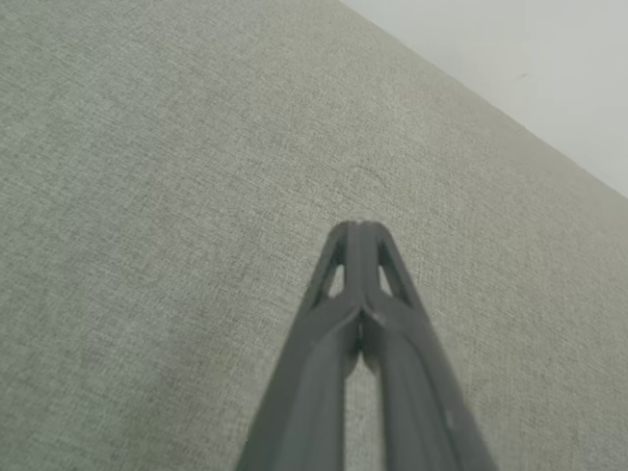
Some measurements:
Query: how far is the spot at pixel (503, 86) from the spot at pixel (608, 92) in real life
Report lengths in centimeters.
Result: Around 14.2 cm, point to point.
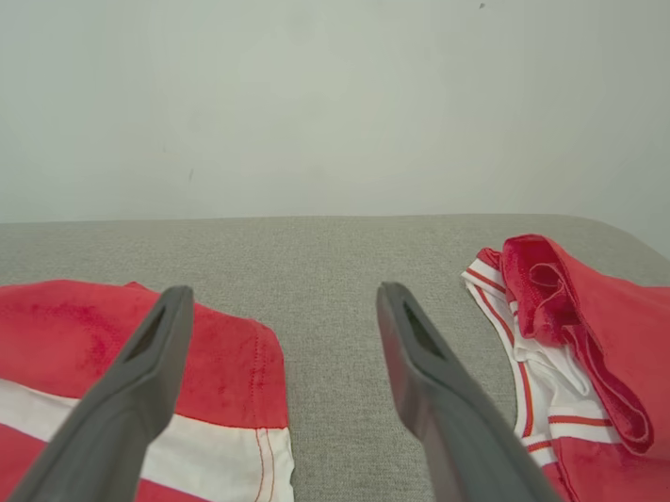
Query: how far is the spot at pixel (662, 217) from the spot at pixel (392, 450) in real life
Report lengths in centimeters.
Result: Around 69.3 cm, point to point.
